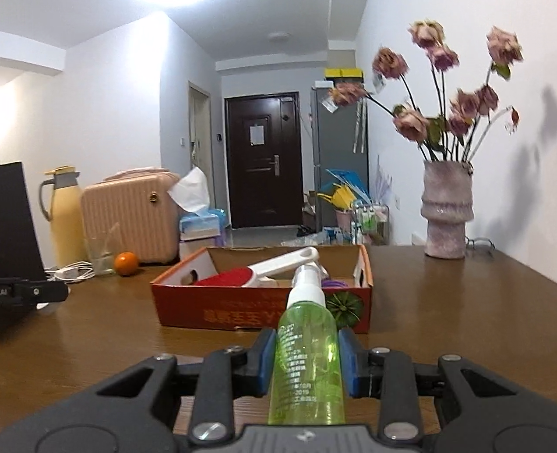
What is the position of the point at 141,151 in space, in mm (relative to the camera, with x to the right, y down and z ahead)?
(-1322, -739, 2899)

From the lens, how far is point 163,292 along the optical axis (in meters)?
0.46

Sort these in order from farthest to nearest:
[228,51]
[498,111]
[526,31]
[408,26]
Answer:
[228,51], [408,26], [498,111], [526,31]

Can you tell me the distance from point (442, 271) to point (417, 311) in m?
0.21

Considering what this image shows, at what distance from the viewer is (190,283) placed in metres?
0.59

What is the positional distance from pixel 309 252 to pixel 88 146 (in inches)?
129.68

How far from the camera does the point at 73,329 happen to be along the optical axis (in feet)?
1.52

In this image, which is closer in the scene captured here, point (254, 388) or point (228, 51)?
point (254, 388)

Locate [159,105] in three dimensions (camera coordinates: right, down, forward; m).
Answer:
(-1.150, -1.168, 2.840)

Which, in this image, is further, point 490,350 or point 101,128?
point 101,128

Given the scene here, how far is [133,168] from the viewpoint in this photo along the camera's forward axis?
9.616ft

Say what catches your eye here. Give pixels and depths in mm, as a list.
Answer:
- open orange cardboard box [227, 315]: 446 mm
- green spray bottle [308, 363]: 113 mm

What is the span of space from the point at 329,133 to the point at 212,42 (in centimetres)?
211.3

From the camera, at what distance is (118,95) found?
282.5 centimetres

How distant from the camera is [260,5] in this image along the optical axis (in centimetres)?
282.1

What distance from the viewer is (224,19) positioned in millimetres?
3083

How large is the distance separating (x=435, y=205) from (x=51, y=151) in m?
3.81

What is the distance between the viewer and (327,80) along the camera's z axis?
3084 mm
